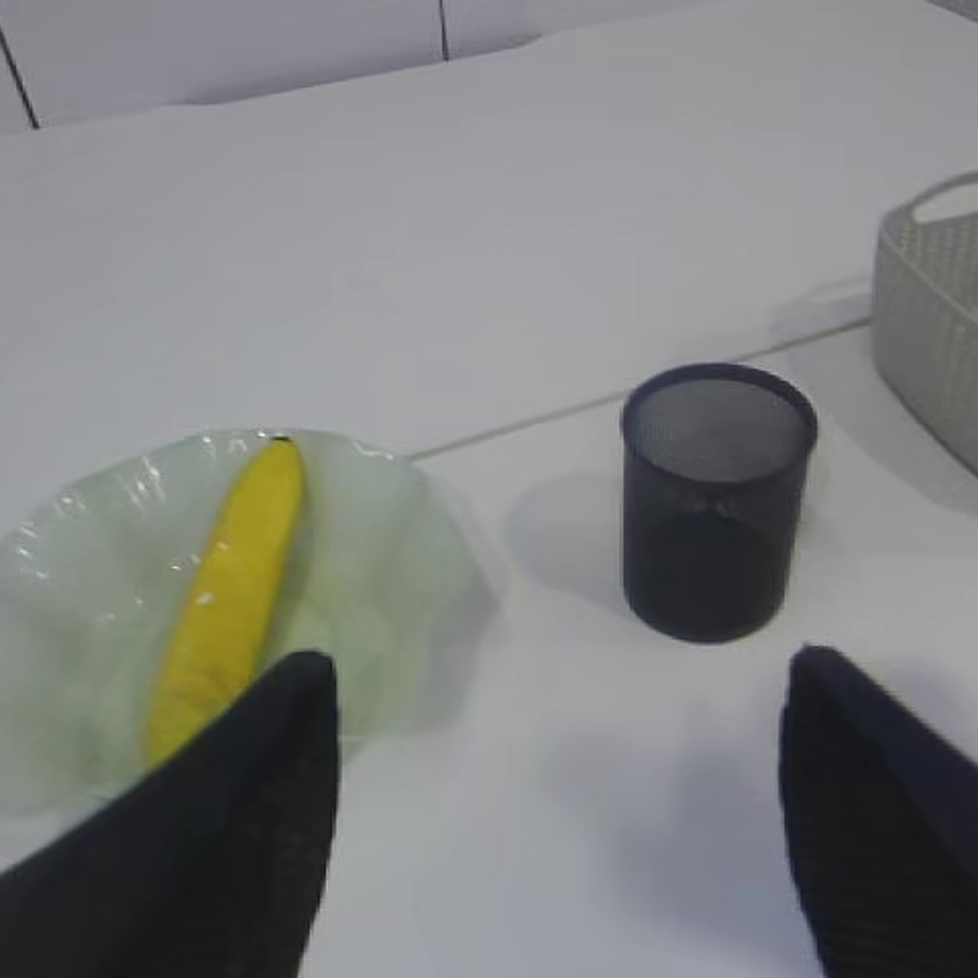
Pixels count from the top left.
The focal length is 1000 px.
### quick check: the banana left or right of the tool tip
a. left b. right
a

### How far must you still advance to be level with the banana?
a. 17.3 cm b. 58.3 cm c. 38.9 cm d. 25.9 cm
d

